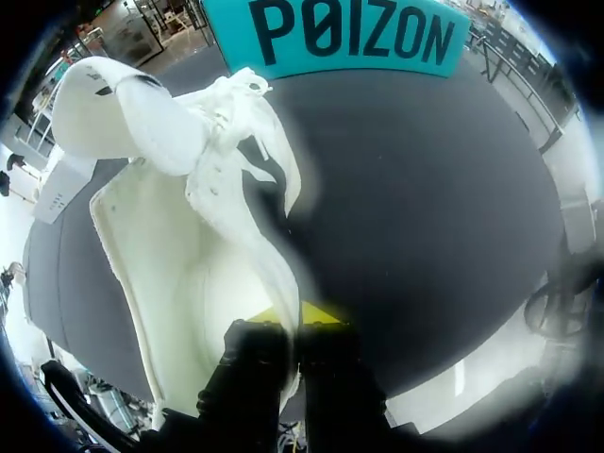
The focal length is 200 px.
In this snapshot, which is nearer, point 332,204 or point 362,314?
point 362,314

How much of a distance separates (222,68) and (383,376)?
19.20 inches

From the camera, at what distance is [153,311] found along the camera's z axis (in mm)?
128

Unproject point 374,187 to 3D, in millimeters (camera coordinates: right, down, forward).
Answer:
(71, -38, 167)

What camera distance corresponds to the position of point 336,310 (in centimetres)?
14.4

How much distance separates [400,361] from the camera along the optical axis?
0.125 metres

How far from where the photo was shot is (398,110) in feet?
0.618

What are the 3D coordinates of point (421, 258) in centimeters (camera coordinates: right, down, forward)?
(10.8, 2.5, 14.6)

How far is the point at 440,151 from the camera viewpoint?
0.169 m

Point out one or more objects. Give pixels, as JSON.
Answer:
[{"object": "teal shoebox", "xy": [348, 32]}]

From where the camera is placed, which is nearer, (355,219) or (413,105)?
(355,219)

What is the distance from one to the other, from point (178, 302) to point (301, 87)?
279 millimetres

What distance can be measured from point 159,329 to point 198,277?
2.49 inches

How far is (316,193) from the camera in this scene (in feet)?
0.559

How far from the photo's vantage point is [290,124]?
0.641ft

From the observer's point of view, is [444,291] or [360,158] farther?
[360,158]

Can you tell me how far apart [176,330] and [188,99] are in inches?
7.10

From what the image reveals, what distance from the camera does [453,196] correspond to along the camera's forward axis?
0.155m
